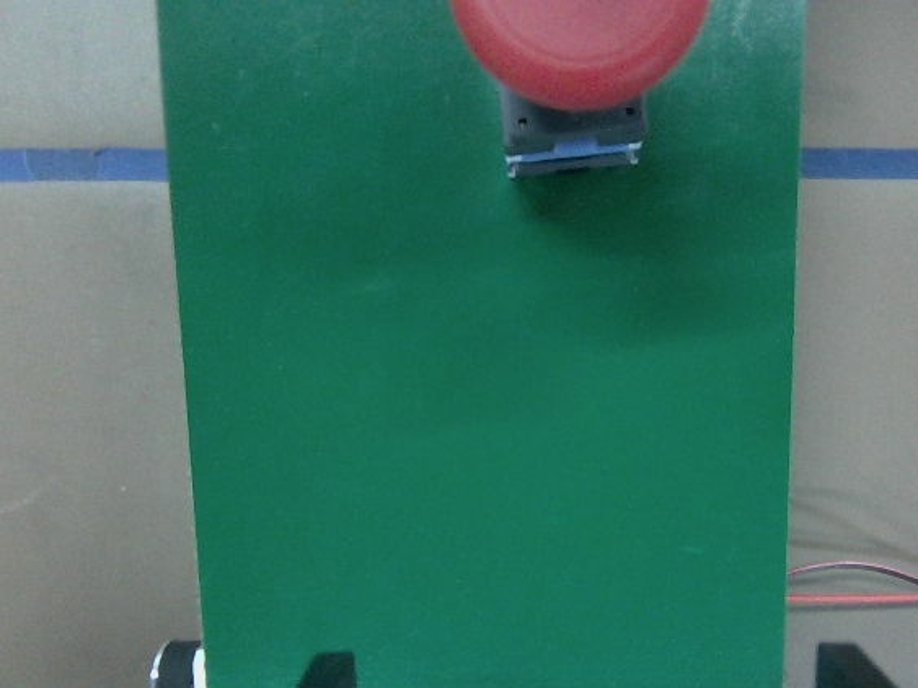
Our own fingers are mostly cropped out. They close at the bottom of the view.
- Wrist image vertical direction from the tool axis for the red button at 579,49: up
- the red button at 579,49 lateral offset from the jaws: left: 0.3 centimetres
